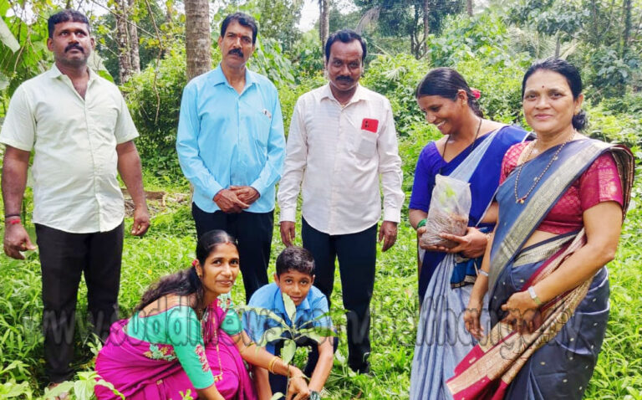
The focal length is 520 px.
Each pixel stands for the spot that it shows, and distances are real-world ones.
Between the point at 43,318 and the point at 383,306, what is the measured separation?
2311 millimetres

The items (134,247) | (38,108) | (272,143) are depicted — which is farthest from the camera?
(134,247)

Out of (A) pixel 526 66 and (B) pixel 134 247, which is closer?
(B) pixel 134 247

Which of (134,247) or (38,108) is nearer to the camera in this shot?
(38,108)

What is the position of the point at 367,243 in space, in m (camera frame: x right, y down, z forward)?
(0.27, 0.25, 2.99)

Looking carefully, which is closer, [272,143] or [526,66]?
[272,143]

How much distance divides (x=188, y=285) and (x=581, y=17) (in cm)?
1190

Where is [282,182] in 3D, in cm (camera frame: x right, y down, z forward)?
(-22, -11, 307)

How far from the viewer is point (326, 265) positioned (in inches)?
120

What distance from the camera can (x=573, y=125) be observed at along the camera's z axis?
77.7 inches

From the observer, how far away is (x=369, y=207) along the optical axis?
9.76 feet

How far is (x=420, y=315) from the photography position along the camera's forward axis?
2469 millimetres

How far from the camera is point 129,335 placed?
8.18ft

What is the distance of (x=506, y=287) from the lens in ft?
6.34

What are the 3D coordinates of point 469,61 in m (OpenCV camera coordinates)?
(3.07, -2.86, 10.83)

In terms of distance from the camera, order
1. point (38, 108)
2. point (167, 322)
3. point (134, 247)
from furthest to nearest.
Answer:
point (134, 247) > point (38, 108) > point (167, 322)

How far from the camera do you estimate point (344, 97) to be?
9.69 feet

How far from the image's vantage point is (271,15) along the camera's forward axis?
1282cm

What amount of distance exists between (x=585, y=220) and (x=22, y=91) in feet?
9.13

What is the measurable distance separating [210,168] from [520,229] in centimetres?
192

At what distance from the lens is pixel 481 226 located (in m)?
2.33

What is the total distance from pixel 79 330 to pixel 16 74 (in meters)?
1.78

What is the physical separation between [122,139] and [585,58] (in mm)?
11976
